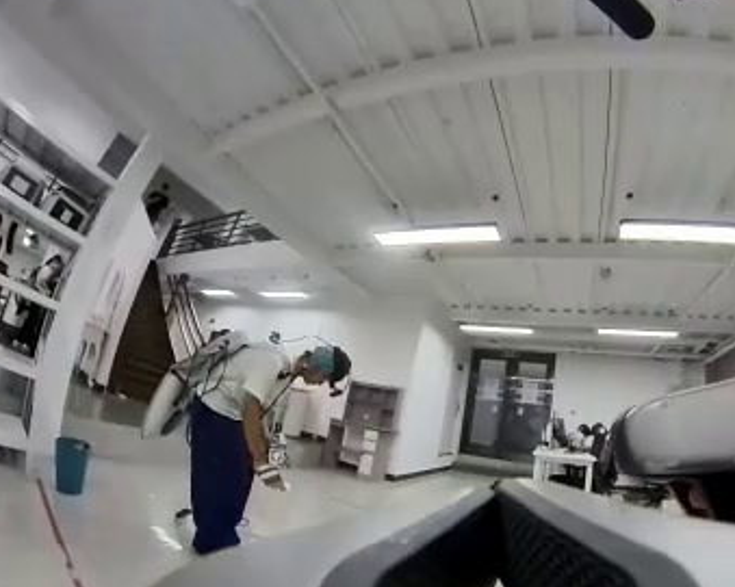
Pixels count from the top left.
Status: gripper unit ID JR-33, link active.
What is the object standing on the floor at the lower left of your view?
It is a teal bin.
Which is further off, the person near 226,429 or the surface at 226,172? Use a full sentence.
Comparing how far the person near 226,429 and the surface at 226,172 are from the camera, the farther is the surface at 226,172.
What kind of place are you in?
A large white indoor workspace
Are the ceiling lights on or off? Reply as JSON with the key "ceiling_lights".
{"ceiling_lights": "on"}
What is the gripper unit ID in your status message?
The gripper unit ID is JR-33.
